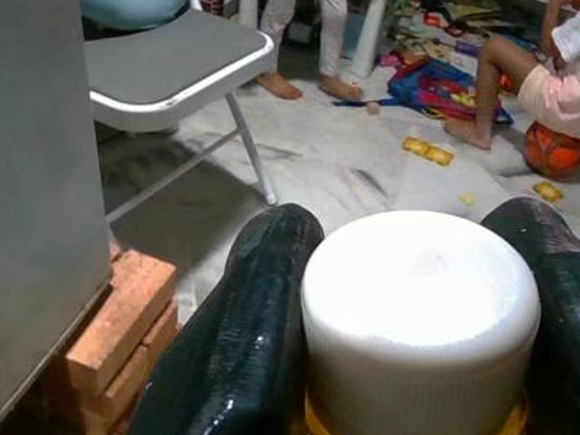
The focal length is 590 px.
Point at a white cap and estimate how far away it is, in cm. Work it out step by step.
Position in the image: (420, 303)
Edges: (307, 338), (534, 338)
Apparent size = 534 − 307 = 227 px
True size ≈ 2.5 cm
Depth = focal length × true size / apparent size = 590 × 2.5 / 227 = 6.5 cm
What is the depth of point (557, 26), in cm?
148.7
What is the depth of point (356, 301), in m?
0.065
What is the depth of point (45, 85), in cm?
56.4
